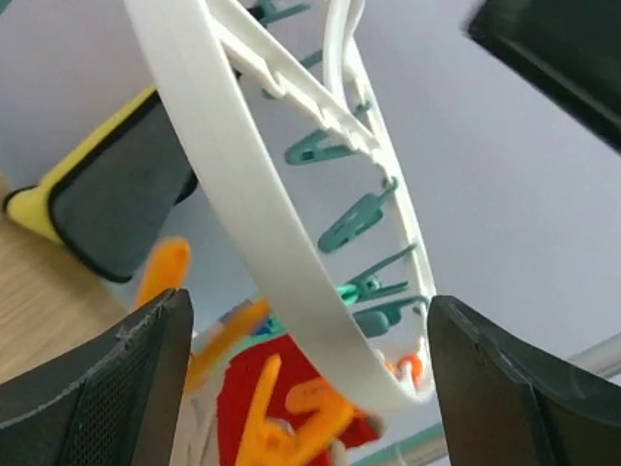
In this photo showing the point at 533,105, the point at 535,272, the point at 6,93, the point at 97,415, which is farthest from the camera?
the point at 6,93

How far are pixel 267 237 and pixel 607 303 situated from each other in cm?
52.3

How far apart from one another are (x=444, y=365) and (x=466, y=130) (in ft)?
1.405

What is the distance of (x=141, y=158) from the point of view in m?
0.577

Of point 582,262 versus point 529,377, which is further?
point 582,262

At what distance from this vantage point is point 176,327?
0.443 feet

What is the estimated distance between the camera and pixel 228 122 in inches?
4.66

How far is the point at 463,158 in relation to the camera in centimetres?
53.4

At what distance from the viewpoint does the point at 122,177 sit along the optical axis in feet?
1.893

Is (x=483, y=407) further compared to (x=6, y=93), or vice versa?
(x=6, y=93)

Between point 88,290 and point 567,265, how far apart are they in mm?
486

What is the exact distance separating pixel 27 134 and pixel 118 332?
2.015ft

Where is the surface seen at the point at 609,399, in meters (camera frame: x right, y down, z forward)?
(0.040, 0.022, 0.076)

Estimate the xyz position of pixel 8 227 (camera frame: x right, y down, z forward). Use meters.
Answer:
(-0.305, -0.006, 0.584)

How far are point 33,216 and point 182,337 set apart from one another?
0.496 m

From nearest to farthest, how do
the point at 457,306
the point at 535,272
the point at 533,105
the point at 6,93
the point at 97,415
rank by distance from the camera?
the point at 97,415, the point at 457,306, the point at 533,105, the point at 535,272, the point at 6,93

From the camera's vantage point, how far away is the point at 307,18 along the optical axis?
0.522 metres

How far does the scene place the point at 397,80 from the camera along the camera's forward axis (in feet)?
1.713

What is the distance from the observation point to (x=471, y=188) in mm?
543

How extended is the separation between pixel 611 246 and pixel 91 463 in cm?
54.5

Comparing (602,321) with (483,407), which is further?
(602,321)

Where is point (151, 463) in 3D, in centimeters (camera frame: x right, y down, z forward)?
(-3.1, 4.5, 11.3)

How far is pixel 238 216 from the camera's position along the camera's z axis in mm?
125
